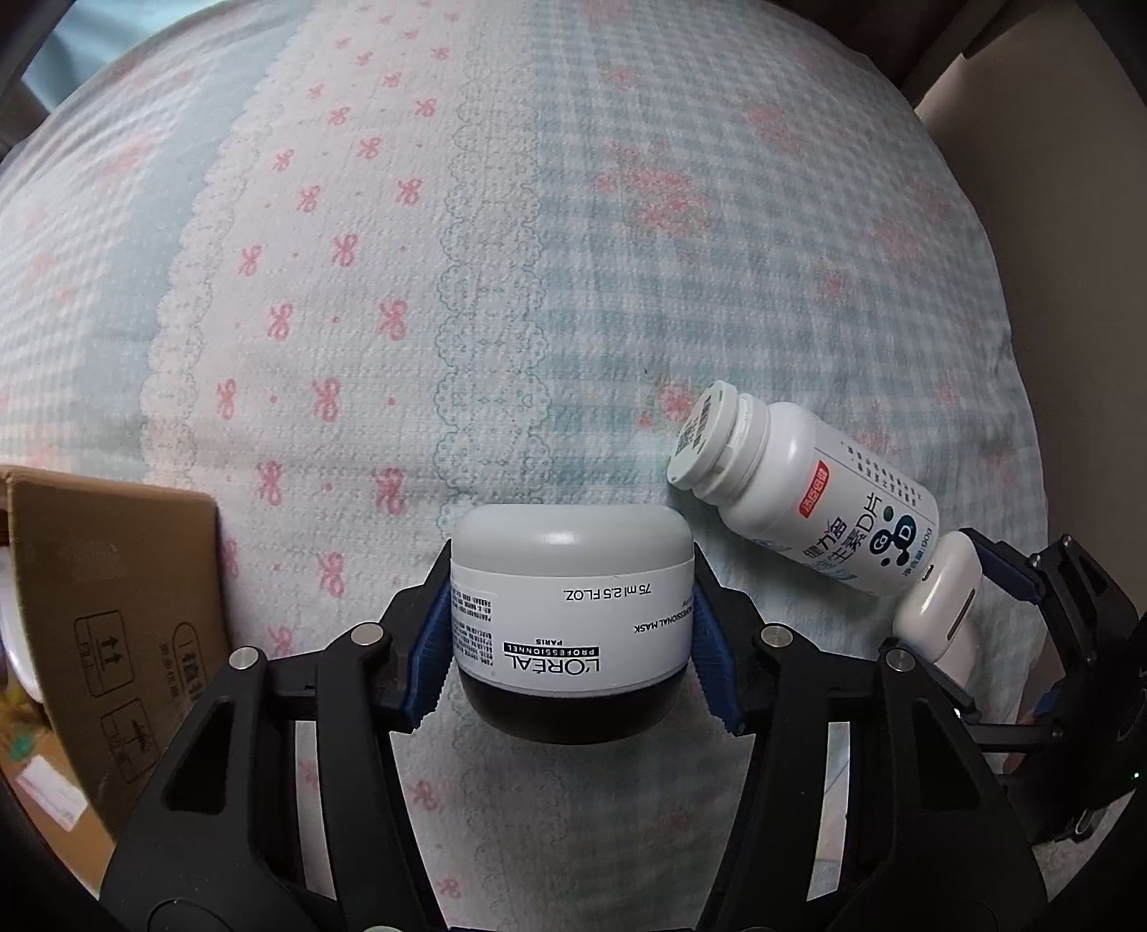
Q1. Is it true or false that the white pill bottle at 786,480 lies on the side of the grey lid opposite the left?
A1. true

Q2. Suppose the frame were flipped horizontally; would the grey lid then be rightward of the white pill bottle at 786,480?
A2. yes

